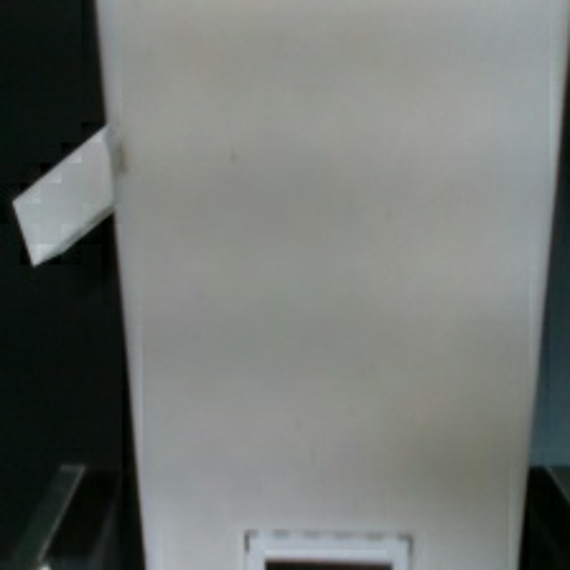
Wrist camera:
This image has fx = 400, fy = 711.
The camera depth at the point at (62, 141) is 0.224 m.
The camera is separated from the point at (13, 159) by 0.224 m.
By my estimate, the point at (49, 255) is 0.205 m from the camera.
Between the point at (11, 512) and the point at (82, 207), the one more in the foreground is the point at (82, 207).
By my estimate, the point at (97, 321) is 0.235 m from the camera.
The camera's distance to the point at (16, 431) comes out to 0.241 m.
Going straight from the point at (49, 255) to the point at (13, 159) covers 0.048 m.
